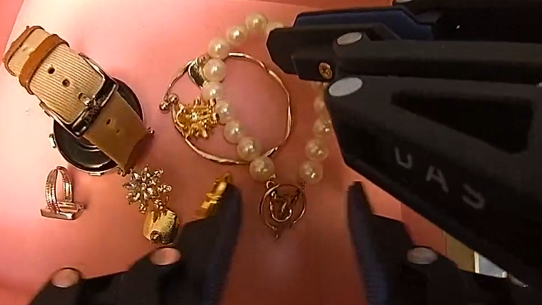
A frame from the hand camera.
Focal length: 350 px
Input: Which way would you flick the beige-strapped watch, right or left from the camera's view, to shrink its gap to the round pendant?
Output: Right
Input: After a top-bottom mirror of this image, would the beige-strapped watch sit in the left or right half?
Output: Left
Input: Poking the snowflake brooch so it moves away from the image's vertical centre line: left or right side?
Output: Right
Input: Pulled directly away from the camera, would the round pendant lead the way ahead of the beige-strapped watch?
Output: Yes
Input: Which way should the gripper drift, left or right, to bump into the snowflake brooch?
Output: Left
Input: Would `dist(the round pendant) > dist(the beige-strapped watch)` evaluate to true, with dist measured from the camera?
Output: Yes
